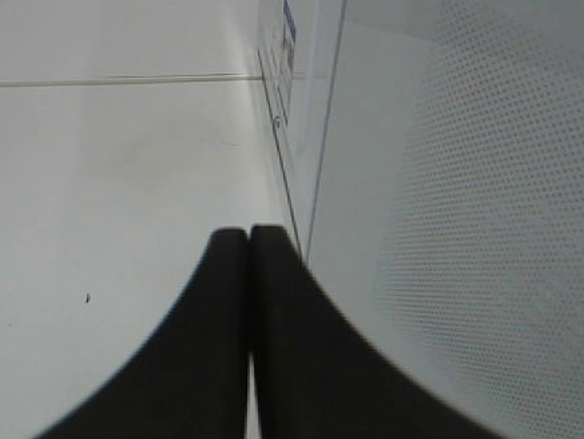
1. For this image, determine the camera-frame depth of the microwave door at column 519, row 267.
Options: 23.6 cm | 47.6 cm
23.6 cm
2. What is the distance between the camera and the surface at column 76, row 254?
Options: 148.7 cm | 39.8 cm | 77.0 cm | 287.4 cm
39.8 cm
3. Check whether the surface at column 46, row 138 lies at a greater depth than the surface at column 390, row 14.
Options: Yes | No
Yes
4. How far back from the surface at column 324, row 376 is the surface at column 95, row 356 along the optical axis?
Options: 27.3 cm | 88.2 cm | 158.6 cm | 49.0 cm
27.3 cm
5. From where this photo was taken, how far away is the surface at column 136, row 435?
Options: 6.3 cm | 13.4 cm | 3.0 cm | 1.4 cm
6.3 cm
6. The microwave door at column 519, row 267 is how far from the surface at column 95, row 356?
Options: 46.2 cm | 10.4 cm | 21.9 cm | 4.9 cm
21.9 cm
